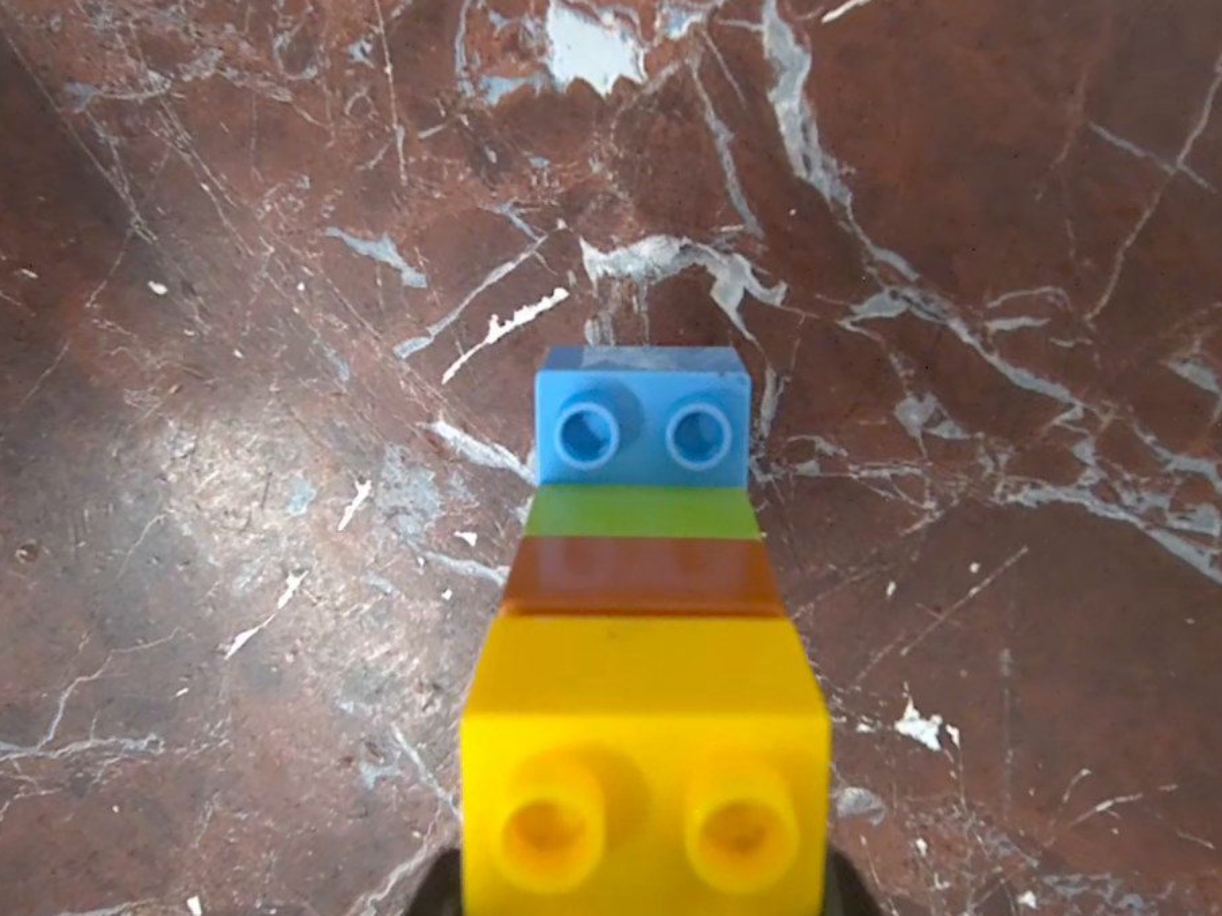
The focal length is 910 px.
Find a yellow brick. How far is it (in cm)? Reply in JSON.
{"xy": [641, 738], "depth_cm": 7.8}
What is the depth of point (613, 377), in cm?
13.3
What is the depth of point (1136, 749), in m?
0.211
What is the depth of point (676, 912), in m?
0.079
